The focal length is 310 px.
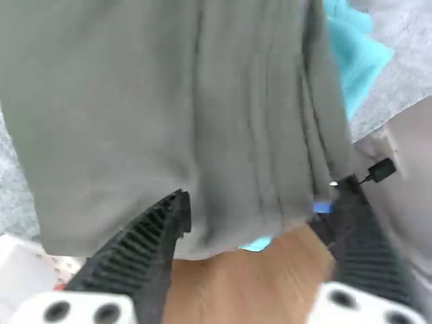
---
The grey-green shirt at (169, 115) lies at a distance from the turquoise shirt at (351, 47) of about 0.113 meters.
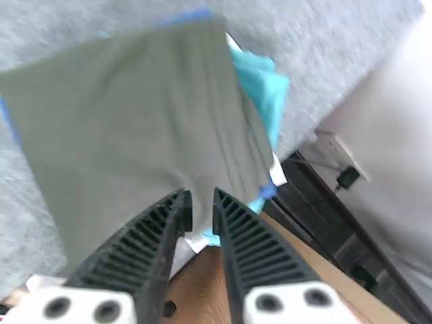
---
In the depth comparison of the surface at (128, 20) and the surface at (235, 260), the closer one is the surface at (235, 260).
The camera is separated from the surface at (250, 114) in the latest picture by 0.246 meters.
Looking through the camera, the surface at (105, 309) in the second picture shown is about 0.074 meters away.
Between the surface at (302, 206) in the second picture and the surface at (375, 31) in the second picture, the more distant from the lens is the surface at (302, 206) in the second picture.
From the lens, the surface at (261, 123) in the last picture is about 0.249 meters away.
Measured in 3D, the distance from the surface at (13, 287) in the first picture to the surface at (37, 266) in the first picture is 0.025 meters.
